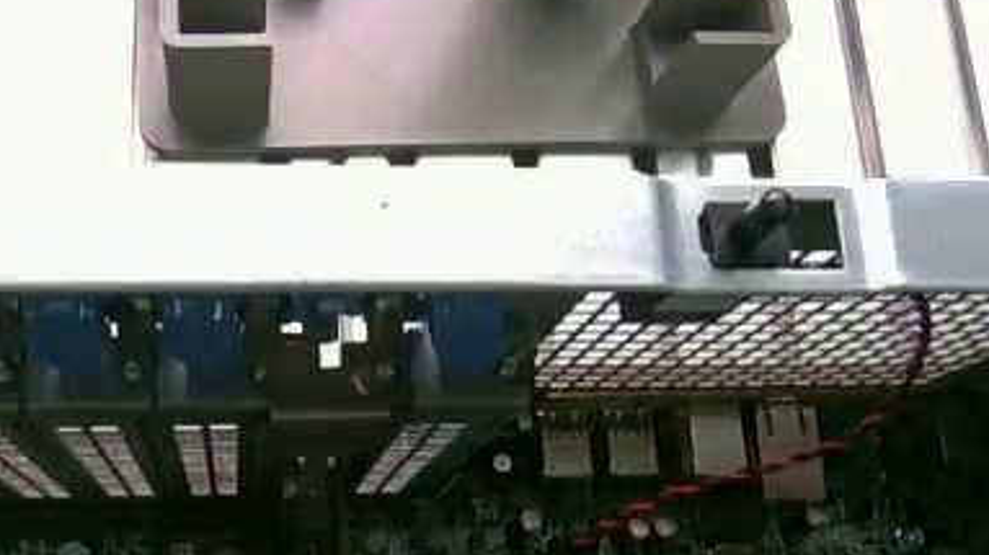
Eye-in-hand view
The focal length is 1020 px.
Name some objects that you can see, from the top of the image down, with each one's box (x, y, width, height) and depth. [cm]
red black cable: [576, 294, 359, 253]; 26.1 cm
blue plastic clip: [429, 294, 77, 88]; 15.9 cm
blue plastic clip: [23, 297, 93, 95]; 15.2 cm
blue plastic clip: [163, 297, 87, 101]; 15.6 cm

